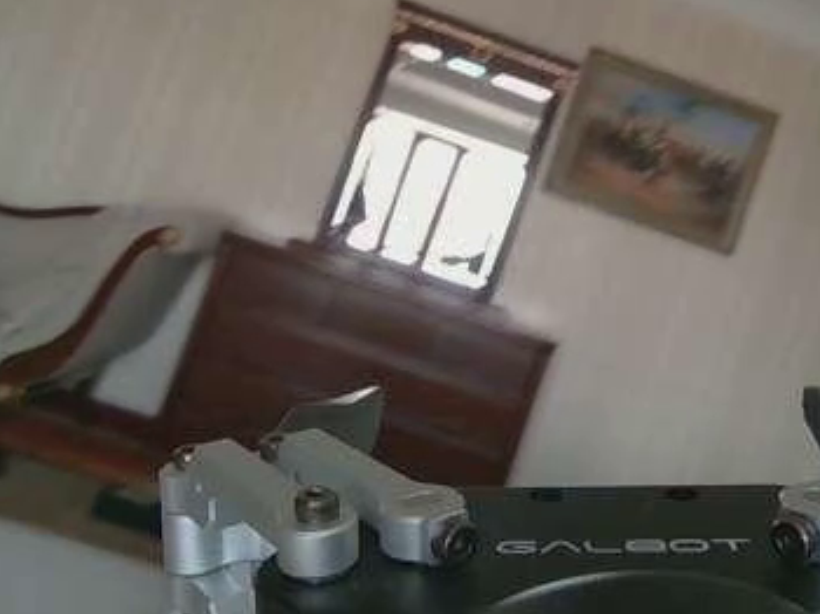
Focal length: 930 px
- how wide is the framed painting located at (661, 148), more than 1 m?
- No.
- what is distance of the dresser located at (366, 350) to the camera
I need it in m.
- 2.946 m.
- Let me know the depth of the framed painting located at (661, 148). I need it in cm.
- 353.0 cm.
